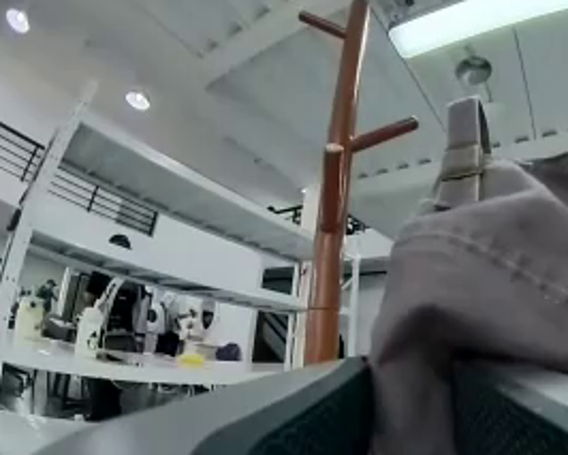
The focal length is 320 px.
Operator: Is the distance from the camera to the surface at (440,35) smaller than the distance from the camera to the surface at (289,58)?
Robot: Yes.
Operator: Given the surface at (323,120) and the surface at (282,280), return the one farther from the camera.
Robot: The surface at (282,280).
Operator: Can you tell how far the surface at (402,347) is from the camera? [centimetres]
Robot: 10 cm.
Operator: What is the Euclidean distance between the surface at (440,35) and the surface at (547,28)? [centimetres]
Robot: 82 cm.
Operator: Say the depth of the surface at (547,28). [centimetres]
Robot: 123 cm.
